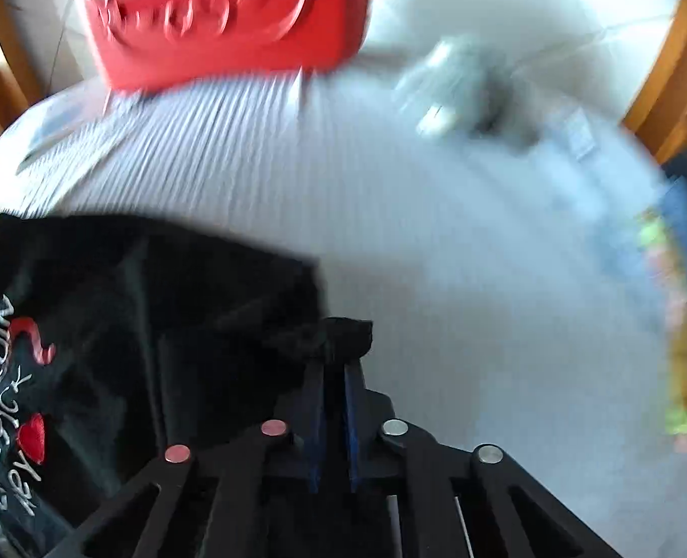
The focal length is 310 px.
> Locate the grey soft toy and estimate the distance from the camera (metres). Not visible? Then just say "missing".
column 466, row 91, 0.196 m
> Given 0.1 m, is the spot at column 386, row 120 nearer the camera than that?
No.
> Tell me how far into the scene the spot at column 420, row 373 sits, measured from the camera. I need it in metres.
0.156 m.
